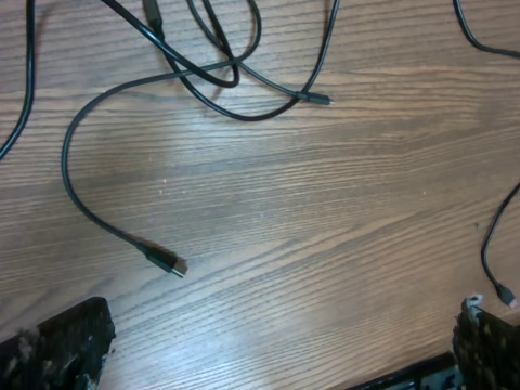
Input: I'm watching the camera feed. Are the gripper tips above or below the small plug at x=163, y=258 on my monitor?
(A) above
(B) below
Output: (B) below
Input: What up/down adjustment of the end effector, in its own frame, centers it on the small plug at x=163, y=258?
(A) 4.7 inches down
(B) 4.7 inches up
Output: (A) 4.7 inches down
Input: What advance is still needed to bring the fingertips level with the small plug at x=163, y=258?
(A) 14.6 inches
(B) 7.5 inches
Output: (B) 7.5 inches
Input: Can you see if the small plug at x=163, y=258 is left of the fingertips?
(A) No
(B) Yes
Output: (B) Yes
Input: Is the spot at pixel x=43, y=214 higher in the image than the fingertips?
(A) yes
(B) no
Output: (A) yes
